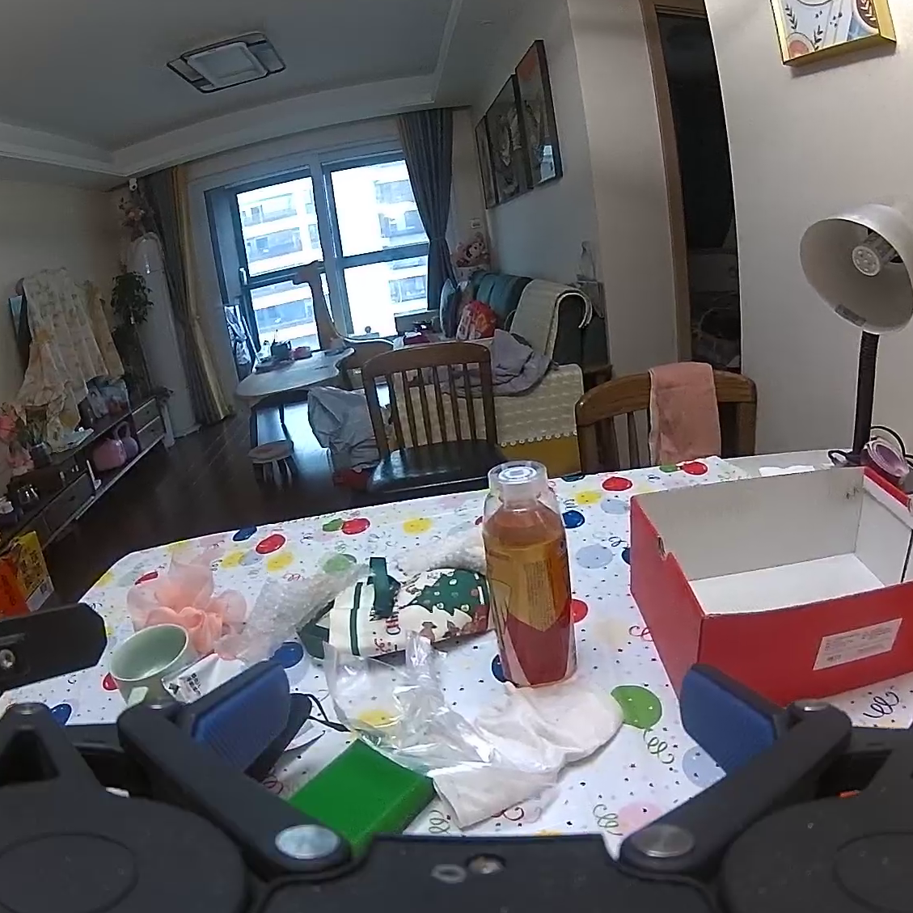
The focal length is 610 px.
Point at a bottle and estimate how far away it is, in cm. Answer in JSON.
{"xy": [525, 540], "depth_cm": 43.0}
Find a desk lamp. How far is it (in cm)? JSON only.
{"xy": [862, 259], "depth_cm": 48.1}
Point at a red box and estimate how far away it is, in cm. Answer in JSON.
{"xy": [804, 584], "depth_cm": 54.9}
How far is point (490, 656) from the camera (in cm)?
53.0
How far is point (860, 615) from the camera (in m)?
0.368
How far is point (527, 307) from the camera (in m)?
2.391
